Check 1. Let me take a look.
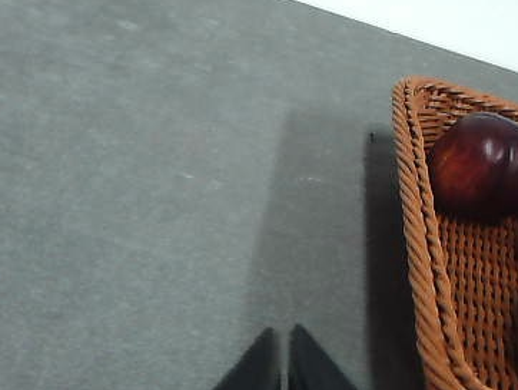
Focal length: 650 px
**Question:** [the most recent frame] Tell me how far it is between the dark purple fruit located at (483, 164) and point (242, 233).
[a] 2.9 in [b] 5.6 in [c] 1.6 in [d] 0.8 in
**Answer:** b

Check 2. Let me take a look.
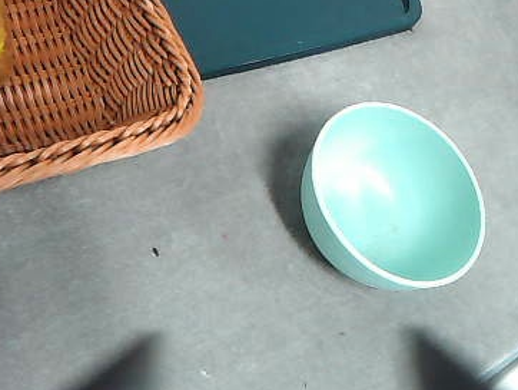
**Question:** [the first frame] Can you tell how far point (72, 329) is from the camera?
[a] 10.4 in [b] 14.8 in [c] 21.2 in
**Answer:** a

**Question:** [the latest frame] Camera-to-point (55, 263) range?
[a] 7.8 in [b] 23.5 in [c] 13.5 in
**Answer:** c

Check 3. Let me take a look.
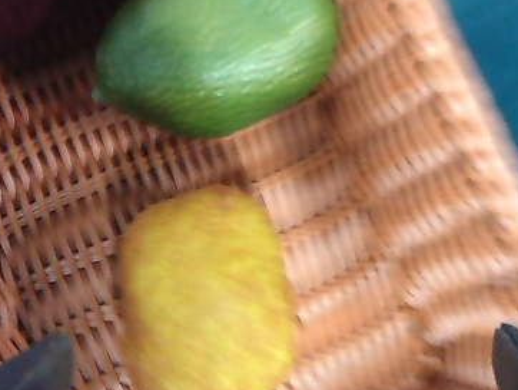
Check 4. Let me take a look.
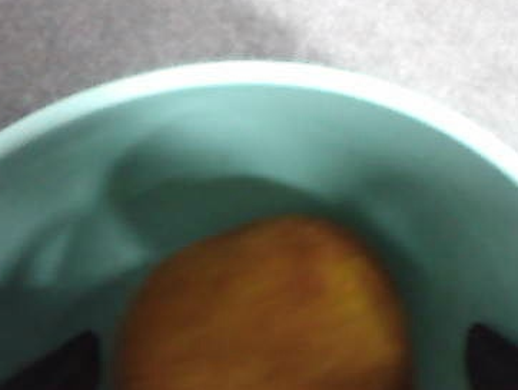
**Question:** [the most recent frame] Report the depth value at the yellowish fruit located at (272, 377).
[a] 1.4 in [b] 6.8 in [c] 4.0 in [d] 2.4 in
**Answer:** c

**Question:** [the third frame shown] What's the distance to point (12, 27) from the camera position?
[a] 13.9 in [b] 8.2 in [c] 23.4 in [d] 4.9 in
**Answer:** b

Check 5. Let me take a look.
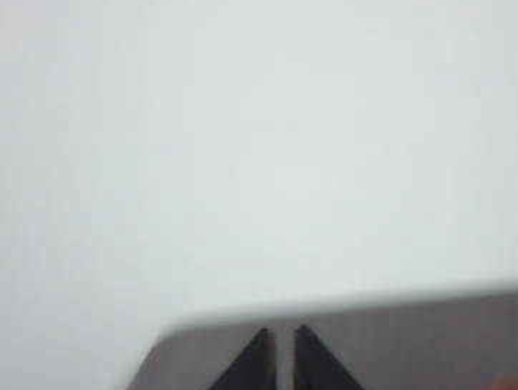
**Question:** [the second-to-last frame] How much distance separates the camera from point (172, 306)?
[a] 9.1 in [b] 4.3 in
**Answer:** b

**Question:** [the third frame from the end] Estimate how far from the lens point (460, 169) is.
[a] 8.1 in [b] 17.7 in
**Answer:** a

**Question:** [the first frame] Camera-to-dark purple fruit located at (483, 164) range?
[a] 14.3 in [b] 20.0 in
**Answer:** a

